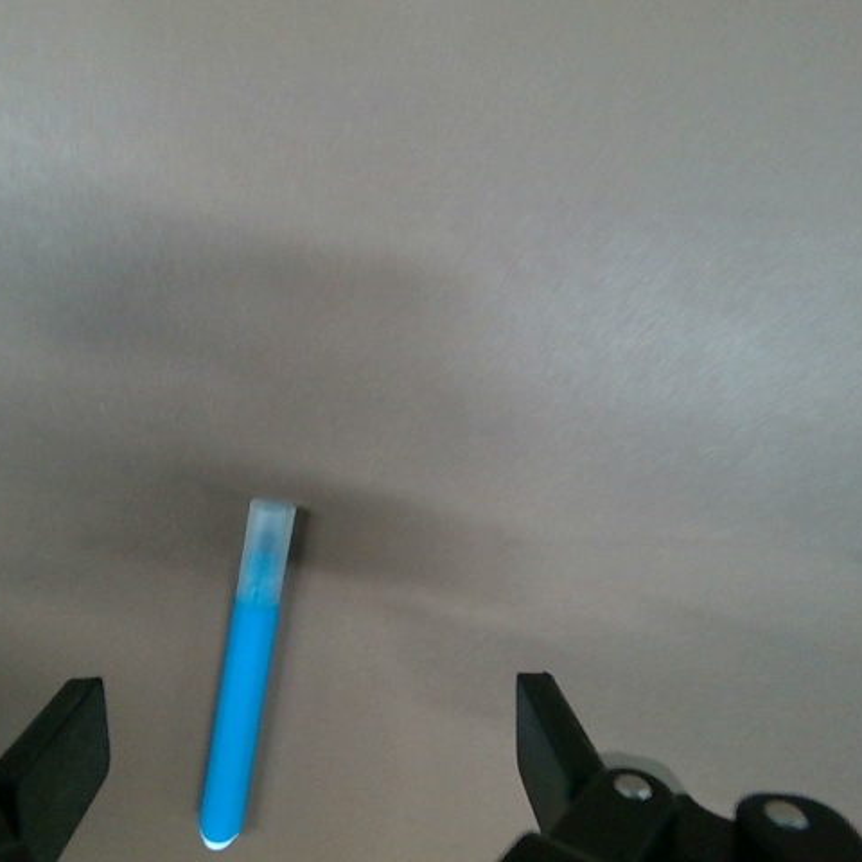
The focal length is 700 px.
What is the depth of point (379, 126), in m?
0.211
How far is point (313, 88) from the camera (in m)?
0.210
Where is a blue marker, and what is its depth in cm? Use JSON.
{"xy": [272, 519], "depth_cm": 23.0}
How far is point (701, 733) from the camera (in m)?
0.237
